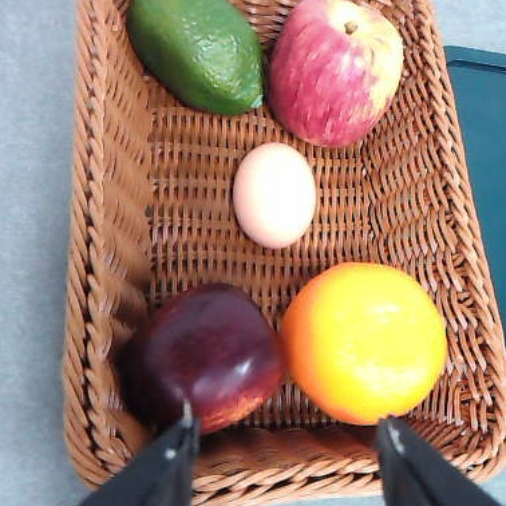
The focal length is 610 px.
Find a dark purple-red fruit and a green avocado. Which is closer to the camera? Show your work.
Dark purple-red fruit: pixel (206, 351), depth ≈ 24.3 cm
Green avocado: pixel (194, 42), depth ≈ 30.7 cm
Compare the depths: 24.3 < 30.7
Closer: dark purple-red fruit
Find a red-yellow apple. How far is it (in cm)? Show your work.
Position in the image: (335, 70)
Endpoints: (311, 142), (357, 4)
Apparent span = √((357 - 311)² + (142 - 4)²) = 145 px
Real span ≈ 7.5 cm
Depth = focal length × real span / apparent span = 610 × 7.5 / 145 = 31.6 cm
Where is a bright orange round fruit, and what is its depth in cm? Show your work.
Position in the image: (362, 331)
Endpoints: (307, 283), (422, 398)
Apparent span = √((422 - 307)² + (398 - 283)²) = 163 px
Real span ≈ 7.3 cm
Depth = focal length × real span / apparent span = 610 × 7.3 / 163 = 27.3 cm
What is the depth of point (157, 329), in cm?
24.9
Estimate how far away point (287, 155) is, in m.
0.313
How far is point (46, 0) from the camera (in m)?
0.362
